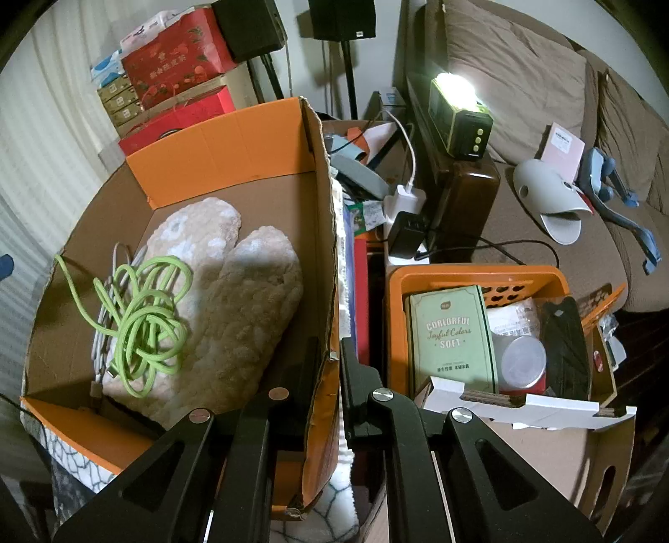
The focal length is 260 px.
- depth of the carton at (450, 330)
Report lengths in inches. If something is missing from the image, reply None.
- It's 9.0 in away.
- Say how far the point at (397, 201) is from the point at (388, 122). Report lengths in inches.
- I'd say 13.4 in.
- Could you check if the cardboard box at (234, 138) is closer to the camera than 17 in? If something is missing from the image, reply None.
- Yes.
- Does this frame include the basket?
- Yes.
